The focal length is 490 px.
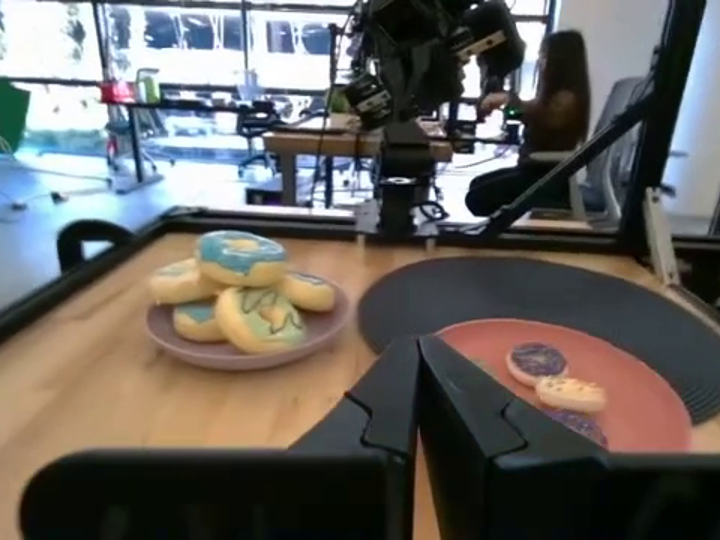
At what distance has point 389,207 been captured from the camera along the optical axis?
74.3cm

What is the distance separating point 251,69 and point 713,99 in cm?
337.1

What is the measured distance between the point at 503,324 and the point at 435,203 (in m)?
0.365

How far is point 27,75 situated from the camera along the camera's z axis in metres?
4.215

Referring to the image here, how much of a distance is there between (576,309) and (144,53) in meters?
4.442

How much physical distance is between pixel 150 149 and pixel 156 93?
520 mm

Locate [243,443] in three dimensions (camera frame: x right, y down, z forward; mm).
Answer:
(-80, 120, 338)

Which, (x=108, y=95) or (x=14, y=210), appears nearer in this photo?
(x=14, y=210)

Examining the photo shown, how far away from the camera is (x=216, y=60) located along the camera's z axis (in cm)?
402.5

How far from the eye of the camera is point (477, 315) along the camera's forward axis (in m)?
0.531

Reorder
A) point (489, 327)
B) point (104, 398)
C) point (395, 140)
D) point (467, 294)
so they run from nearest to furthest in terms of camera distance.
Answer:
point (104, 398), point (489, 327), point (467, 294), point (395, 140)

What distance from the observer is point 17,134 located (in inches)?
157.39

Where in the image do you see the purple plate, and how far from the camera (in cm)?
(245, 357), 39.5 cm

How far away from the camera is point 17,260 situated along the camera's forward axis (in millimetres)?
2861

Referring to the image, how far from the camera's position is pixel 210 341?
44.1 centimetres

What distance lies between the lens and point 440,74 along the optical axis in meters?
0.455

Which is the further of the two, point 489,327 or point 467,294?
point 467,294

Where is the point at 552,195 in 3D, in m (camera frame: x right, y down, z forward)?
(0.291, -0.112, 0.724)
